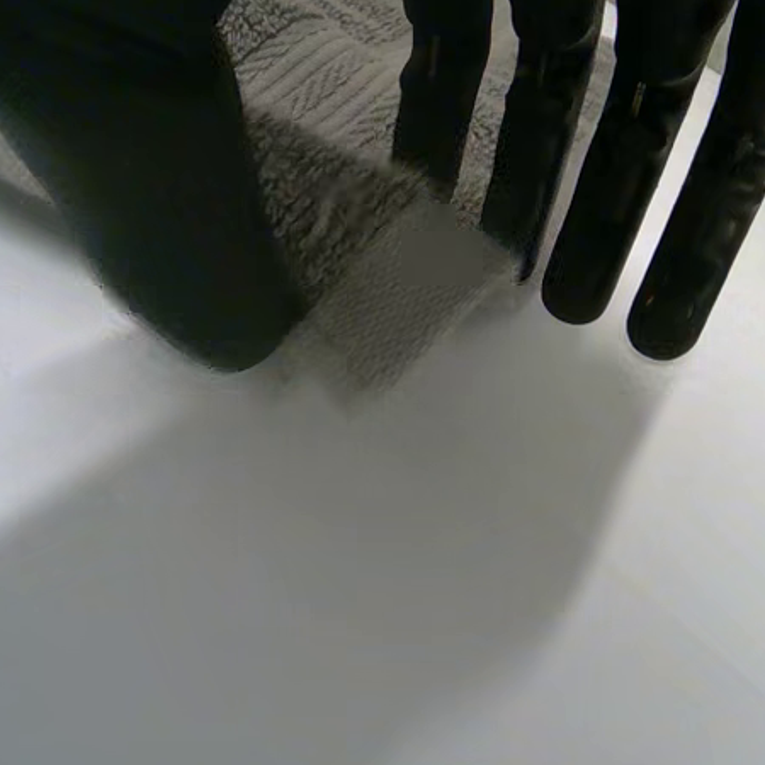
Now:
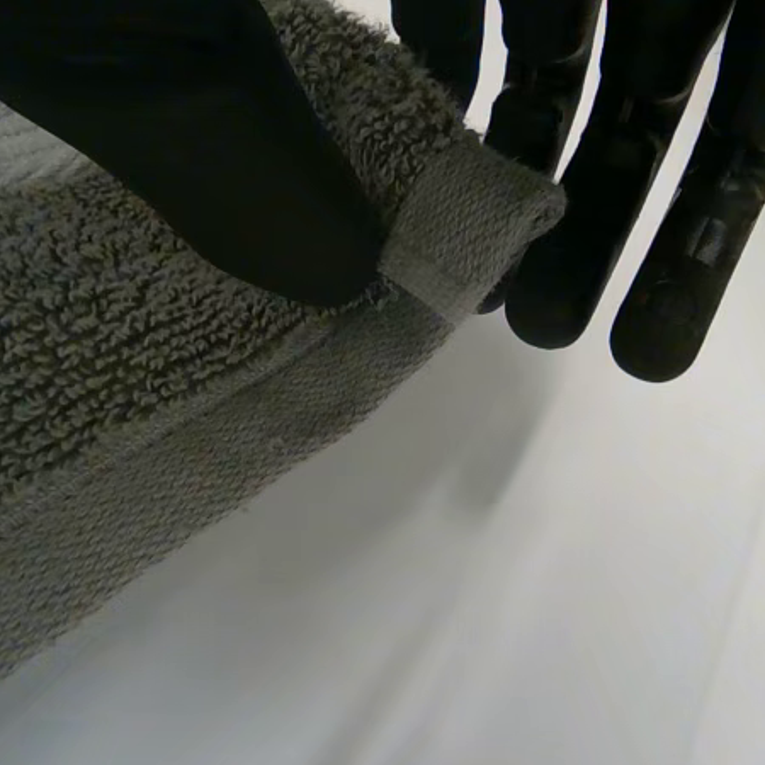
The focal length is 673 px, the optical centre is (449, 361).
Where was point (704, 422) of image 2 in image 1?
out of view
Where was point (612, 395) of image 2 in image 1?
out of view
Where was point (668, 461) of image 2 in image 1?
out of view
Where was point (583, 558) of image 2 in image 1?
out of view
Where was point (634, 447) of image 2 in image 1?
out of view
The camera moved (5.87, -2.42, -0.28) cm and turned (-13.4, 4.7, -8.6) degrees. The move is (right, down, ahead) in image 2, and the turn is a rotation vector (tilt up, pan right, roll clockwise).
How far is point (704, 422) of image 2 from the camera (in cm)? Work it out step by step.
Match in image 1: out of view, so can't triangulate
Estimated depth ≈ 26.0 cm
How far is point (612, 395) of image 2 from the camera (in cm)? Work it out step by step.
Match in image 1: out of view, so can't triangulate
Estimated depth ≈ 23.9 cm
